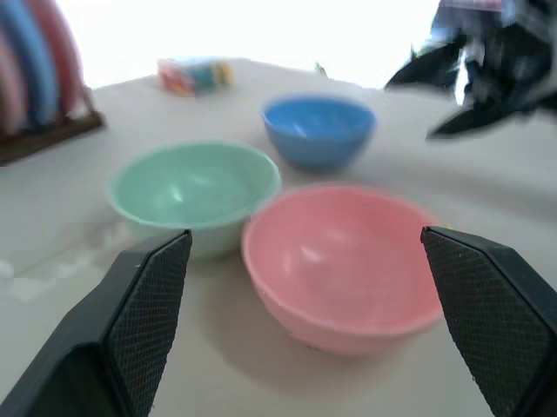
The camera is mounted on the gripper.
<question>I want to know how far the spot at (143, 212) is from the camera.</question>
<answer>Roughly 31.3 centimetres.</answer>
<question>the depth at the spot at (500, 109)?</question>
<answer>26.7 centimetres.</answer>
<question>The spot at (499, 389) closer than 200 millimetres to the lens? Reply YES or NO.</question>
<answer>YES.</answer>
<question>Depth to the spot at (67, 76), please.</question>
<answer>40.6 centimetres, roughly.</answer>
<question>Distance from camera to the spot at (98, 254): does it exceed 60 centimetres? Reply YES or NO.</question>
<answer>NO.</answer>
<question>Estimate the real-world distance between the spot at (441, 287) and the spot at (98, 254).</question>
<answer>~27.6 centimetres</answer>
